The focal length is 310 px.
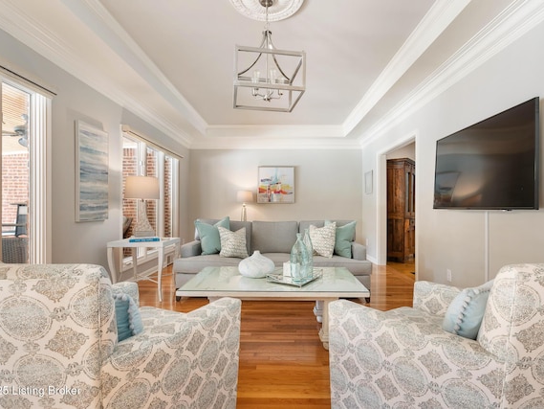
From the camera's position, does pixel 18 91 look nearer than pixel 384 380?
No

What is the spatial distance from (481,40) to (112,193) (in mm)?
3762

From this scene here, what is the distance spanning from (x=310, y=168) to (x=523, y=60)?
13.8ft

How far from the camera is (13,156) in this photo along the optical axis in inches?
91.5

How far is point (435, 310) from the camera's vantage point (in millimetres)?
1660

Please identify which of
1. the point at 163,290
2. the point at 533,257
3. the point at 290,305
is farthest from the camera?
the point at 163,290

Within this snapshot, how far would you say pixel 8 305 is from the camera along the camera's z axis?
87cm

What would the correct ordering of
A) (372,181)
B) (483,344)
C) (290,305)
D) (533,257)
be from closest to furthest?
1. (483,344)
2. (533,257)
3. (290,305)
4. (372,181)

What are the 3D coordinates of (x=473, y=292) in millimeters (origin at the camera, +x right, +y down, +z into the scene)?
(769, 335, 1151)

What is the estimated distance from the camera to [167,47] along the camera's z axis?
289 centimetres

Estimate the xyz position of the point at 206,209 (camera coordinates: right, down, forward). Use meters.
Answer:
(-1.34, 0.10, 6.29)

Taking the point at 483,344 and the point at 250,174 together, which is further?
the point at 250,174

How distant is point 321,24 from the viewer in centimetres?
248

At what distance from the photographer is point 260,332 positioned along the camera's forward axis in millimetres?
2507

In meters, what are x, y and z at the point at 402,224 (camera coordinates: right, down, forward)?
(2.40, 0.37, 5.56)

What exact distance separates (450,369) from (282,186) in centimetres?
520

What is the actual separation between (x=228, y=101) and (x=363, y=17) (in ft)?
7.85

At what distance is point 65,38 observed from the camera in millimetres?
2408

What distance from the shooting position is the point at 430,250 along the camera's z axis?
11.1 feet

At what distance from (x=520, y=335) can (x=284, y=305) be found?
244cm

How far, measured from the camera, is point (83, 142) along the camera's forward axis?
2936 millimetres

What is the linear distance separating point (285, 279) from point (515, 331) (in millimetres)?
1559

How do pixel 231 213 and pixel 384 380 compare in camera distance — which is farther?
pixel 231 213
